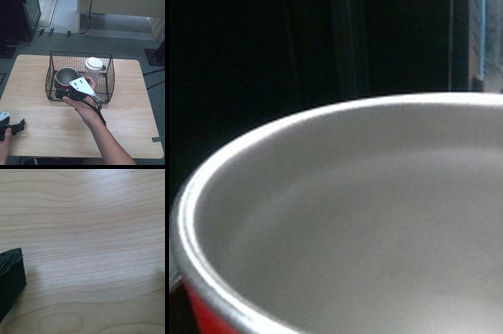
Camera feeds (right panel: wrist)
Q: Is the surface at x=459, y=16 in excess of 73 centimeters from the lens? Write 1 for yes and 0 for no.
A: 1
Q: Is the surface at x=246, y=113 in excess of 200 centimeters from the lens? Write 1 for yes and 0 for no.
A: 0
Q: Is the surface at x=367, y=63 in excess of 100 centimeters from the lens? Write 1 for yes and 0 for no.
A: 1
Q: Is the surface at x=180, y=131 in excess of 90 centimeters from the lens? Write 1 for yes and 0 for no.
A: 1
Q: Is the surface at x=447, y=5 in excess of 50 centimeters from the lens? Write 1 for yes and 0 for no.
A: 1
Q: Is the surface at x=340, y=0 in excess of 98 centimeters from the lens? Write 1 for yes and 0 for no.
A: 1
